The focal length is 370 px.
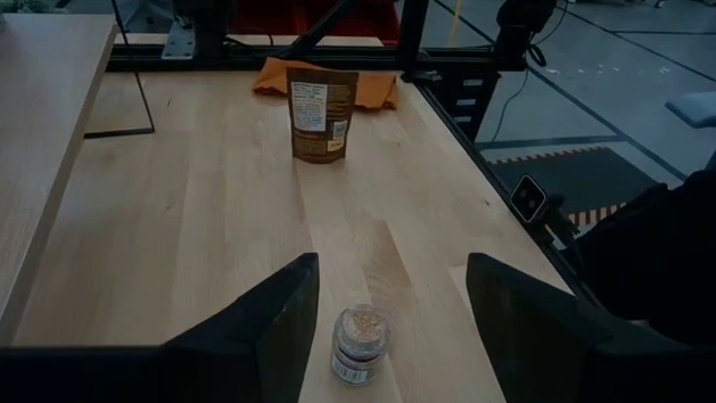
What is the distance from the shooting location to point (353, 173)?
1.563 feet

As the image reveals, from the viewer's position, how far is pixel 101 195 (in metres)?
0.403

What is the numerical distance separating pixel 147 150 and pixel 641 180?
228.6cm

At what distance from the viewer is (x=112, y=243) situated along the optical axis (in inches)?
14.05

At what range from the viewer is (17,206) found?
0.624 feet

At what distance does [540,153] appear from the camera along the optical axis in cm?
203.4

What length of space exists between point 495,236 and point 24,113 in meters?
0.432

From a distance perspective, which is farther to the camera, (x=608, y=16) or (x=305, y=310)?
(x=608, y=16)

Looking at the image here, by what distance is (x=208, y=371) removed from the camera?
44 mm

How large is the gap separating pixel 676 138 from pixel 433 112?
2.571m

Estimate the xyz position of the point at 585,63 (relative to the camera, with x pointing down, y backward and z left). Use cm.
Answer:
(-121.1, -319.5, -199.3)

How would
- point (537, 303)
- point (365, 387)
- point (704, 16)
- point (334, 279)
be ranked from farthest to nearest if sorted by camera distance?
point (704, 16)
point (334, 279)
point (365, 387)
point (537, 303)

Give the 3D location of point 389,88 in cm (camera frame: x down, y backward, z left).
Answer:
(-19.7, -64.3, -5.5)

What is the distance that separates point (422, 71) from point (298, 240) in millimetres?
506

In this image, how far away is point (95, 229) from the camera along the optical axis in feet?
1.206

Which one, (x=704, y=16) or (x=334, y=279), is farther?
(x=704, y=16)

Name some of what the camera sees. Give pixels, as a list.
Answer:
- small glass jar (361, 344)

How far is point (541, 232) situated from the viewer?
417 mm
